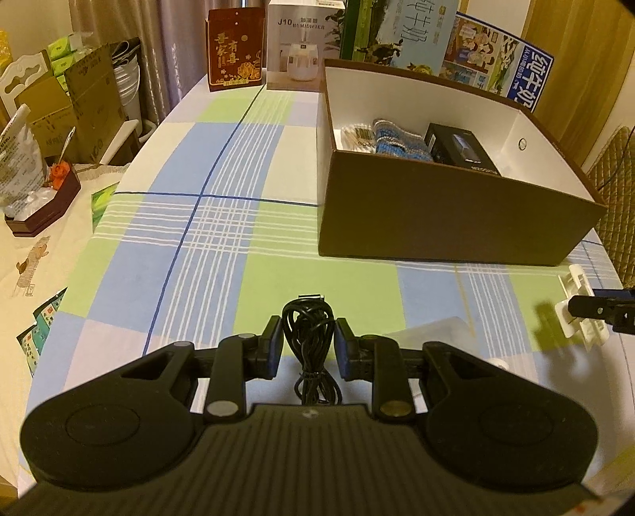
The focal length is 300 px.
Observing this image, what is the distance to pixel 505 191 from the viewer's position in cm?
20.9

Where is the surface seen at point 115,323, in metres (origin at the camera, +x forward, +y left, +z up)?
(0.218, 0.174, -0.065)

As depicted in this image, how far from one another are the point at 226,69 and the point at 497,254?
542 mm

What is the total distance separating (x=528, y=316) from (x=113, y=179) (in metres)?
0.980

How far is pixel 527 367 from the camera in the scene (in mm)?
219

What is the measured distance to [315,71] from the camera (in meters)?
0.485

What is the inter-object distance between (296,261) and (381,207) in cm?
9.6

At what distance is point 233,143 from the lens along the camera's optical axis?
1.284 ft

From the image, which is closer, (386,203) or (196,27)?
(386,203)

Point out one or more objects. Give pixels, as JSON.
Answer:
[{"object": "coiled cable", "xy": [308, 330]}]

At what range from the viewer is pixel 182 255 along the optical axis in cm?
27.3

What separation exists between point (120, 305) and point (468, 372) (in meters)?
0.272

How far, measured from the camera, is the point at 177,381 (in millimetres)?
73

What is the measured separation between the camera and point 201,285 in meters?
0.254

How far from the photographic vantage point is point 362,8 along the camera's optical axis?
374mm

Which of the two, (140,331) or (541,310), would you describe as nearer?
(140,331)

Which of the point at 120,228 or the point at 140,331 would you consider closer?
the point at 140,331

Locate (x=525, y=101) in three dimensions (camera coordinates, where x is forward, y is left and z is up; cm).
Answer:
(48.9, -50.8, 35.3)
